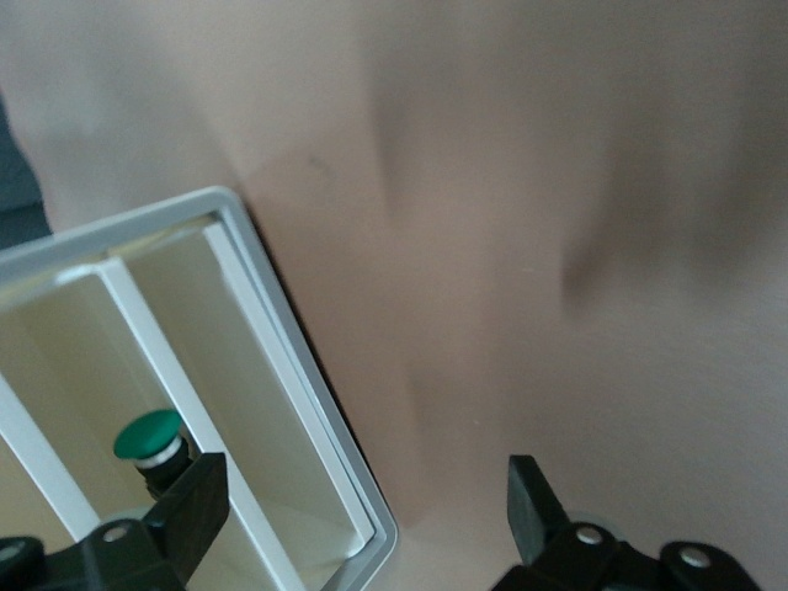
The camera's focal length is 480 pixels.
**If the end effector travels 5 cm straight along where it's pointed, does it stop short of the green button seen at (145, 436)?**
Yes

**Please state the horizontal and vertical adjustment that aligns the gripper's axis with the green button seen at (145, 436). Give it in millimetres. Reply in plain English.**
The sideways and vertical offset from the gripper's axis to the green button seen at (145, 436) is 136 mm left and 26 mm down.

